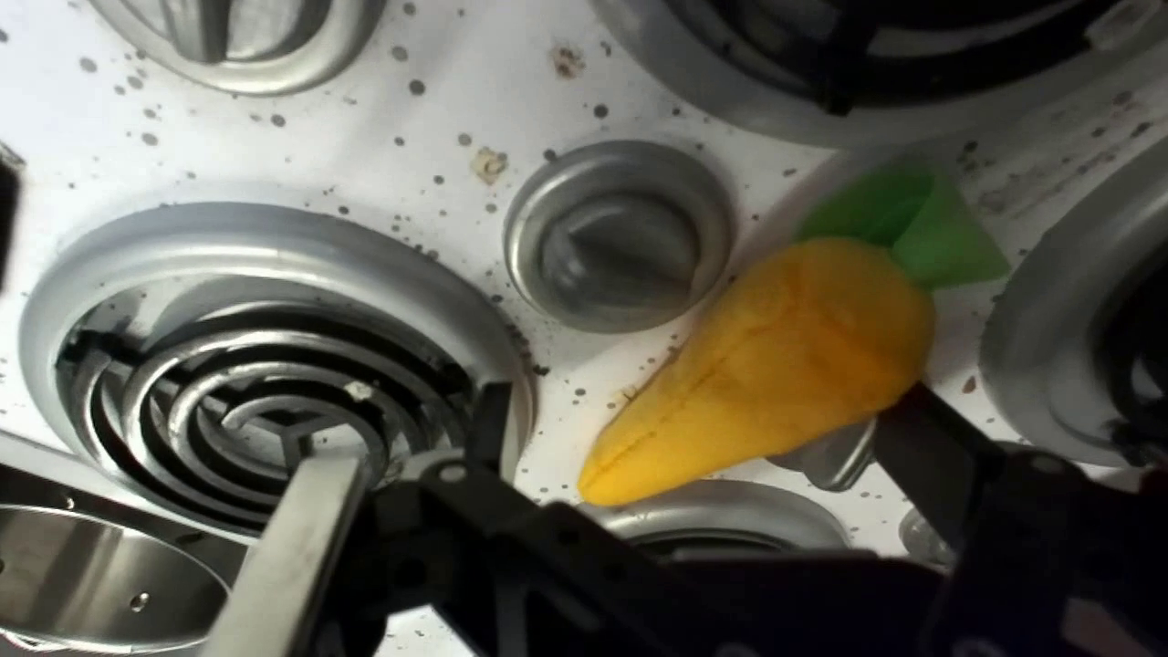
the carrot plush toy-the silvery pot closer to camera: The carrot plush toy.
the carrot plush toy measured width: 38 millimetres.
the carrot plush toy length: 110 millimetres.
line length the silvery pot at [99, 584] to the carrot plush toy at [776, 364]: 343 millimetres.
